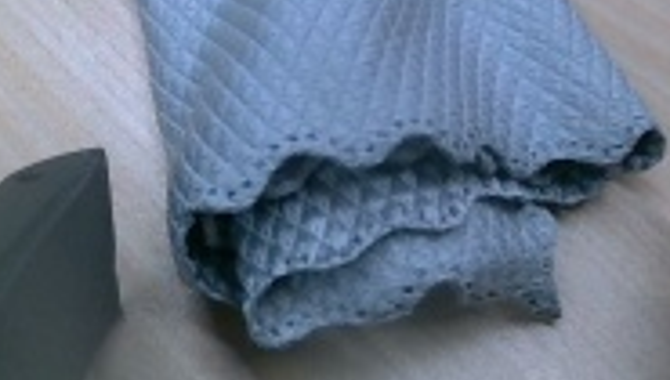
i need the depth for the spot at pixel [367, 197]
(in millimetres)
91 millimetres
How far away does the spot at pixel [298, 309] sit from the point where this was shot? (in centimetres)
8.9 centimetres
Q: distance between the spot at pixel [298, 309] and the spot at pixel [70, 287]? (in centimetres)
2.5 centimetres
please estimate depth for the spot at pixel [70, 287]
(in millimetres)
79 millimetres
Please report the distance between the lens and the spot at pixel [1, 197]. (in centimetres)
7.8 centimetres
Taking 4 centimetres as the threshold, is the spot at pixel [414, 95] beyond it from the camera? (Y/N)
Y
